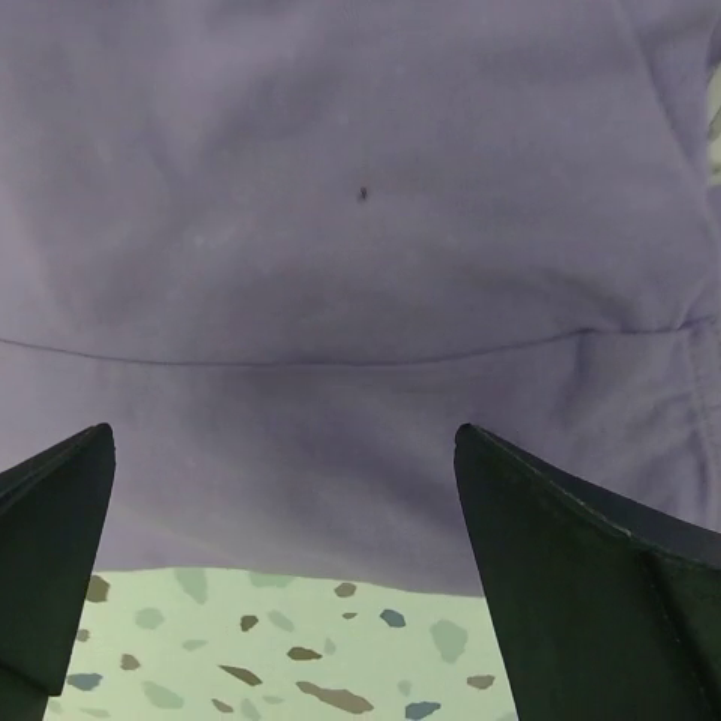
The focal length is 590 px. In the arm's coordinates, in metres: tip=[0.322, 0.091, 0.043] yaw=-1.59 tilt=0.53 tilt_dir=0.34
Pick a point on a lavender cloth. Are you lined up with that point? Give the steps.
Lavender cloth: at (287, 239)
Where the gripper would land: (306, 389)
Offset right in the picture ~ -0.005 m
Offset up in the picture ~ 0.045 m
Picture right, in the arm's axes = (cos(yaw), sin(yaw)) = (cos(-1.59), sin(-1.59)) = (-0.019, -1.000)
Picture up, in the arm's axes = (-sin(yaw), cos(yaw)) = (1.000, -0.019)
Move = offset right * picture right + offset up * picture up = -0.005 * (-0.019, -1.000) + 0.045 * (1.000, -0.019) = (0.045, 0.004) m
Target = tip + move = (0.322, 0.091) + (0.045, 0.004) = (0.367, 0.095) m
Distance to move = sqrt(0.045**2 + 0.004**2) = 0.045 m
Lined up (within 0.02 m)? 0.045 >= 0.02, so no
